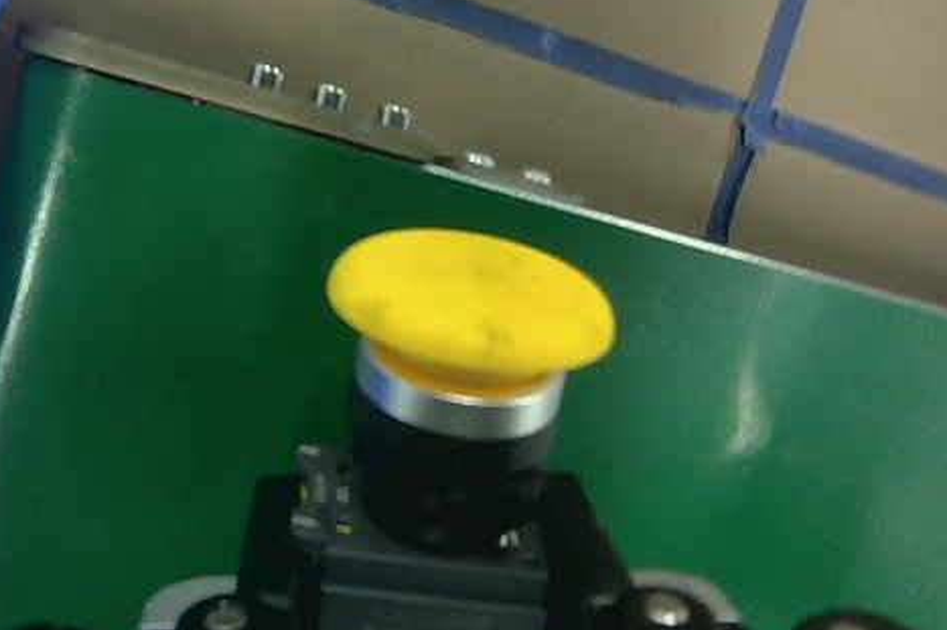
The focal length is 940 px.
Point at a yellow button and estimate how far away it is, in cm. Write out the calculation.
Pixel: (473, 310)
Edge pixels: (330, 279), (611, 344)
Size in pixels = √((611 − 330)² + (344 − 279)²) = 288 px
Actual size ≈ 4.4 cm
Distance = focal length × actual size / size in pixels = 940 × 4.4 / 288 = 14.4 cm
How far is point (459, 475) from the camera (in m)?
0.135
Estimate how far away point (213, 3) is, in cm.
24.4
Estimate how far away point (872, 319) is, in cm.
23.3
